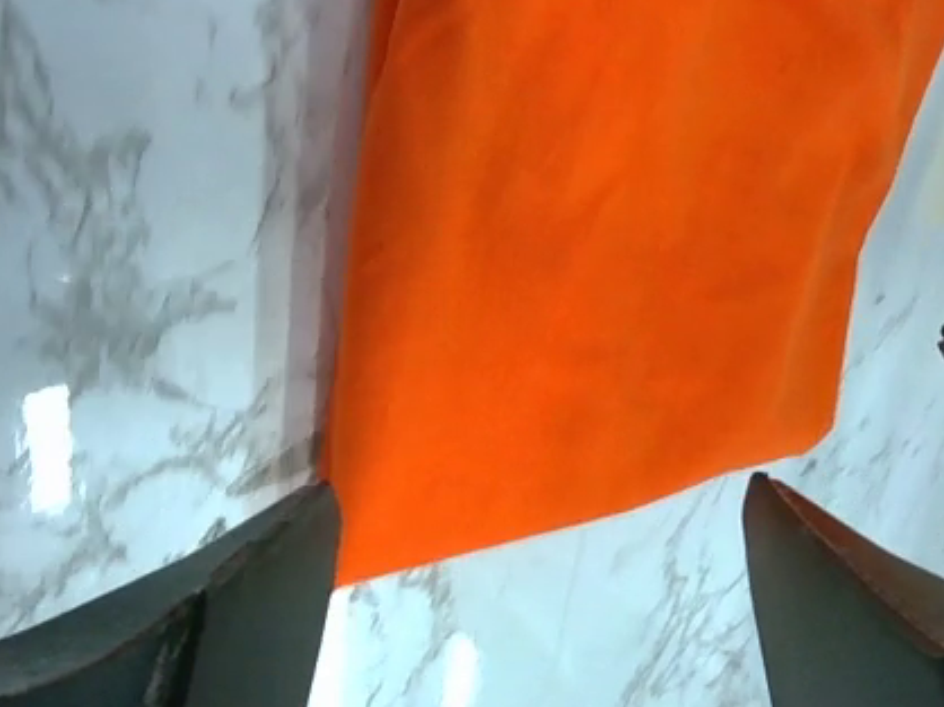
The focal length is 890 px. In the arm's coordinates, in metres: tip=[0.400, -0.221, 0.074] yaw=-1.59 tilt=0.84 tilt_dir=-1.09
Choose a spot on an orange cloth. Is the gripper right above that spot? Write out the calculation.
Orange cloth: at (656, 57)
Where the gripper would land: (364, 394)
Gap right in the picture ≈ 0.074 m
Gap up in the picture ≈ 0.058 m
Picture right, in the arm's axes = (cos(yaw), sin(yaw)) = (cos(-1.59), sin(-1.59)) = (-0.019, -1.000)
Picture up, in the arm's axes = (-sin(yaw), cos(yaw)) = (1.000, -0.019)
Move = gap right * picture right + gap up * picture up = 0.074 * (-0.019, -1.000) + 0.058 * (1.000, -0.019) = (0.057, -0.075) m
Target = tip + move = (0.400, -0.221) + (0.057, -0.075) = (0.457, -0.296) m
Length of the move = sqrt(0.057^2 + (-0.075)^2) = 0.094 m
Lined up (within 0.02 m)? 0.094 >= 0.02, so no
